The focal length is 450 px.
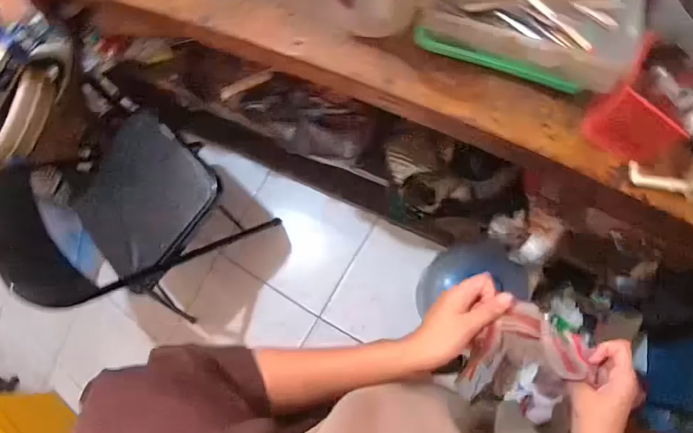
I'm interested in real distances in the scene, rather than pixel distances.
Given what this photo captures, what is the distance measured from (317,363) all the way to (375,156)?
61.5 cm

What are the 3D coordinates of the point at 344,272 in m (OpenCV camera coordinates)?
(-0.006, 0.185, 1.476)

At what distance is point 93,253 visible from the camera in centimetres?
148.4

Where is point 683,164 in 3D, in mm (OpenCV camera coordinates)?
(491, -65, 508)

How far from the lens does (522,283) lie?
1.106m

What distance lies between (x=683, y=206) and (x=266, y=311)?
51.21 inches

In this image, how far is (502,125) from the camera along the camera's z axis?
538 millimetres

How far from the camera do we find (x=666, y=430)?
42.90 inches

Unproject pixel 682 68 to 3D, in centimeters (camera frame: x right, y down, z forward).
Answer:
(39.7, -16.8, 39.3)

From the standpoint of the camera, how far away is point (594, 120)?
517 mm

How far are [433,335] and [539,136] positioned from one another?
300mm

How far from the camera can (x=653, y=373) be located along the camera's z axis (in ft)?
3.909

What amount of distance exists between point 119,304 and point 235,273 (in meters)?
0.538

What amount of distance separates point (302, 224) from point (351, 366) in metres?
1.153

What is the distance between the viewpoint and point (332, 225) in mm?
1484

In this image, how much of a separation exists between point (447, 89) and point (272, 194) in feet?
3.480

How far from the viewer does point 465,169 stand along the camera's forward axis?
0.861 metres

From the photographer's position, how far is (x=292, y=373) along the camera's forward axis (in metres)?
0.388
